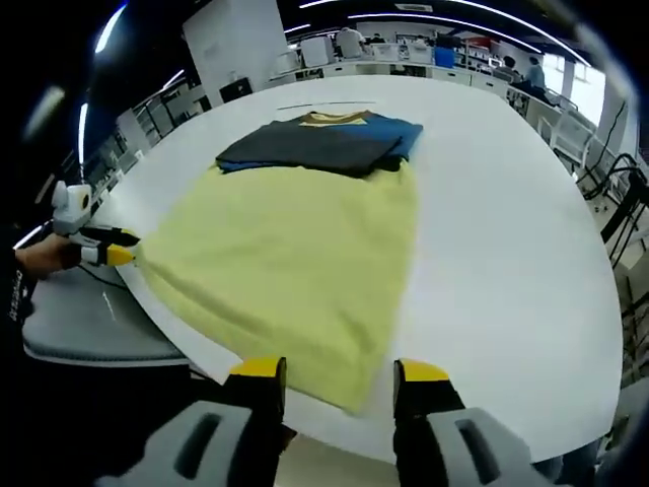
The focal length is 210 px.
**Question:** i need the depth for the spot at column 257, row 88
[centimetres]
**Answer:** 200.1

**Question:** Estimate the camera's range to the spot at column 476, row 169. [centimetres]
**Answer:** 20.3

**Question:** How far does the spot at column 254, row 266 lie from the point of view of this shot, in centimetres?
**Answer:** 17.6

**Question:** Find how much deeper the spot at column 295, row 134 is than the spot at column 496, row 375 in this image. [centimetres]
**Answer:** 21.6

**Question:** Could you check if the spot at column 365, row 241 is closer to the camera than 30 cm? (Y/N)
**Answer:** Y

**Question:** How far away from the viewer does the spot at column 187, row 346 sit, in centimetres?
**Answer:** 14.6

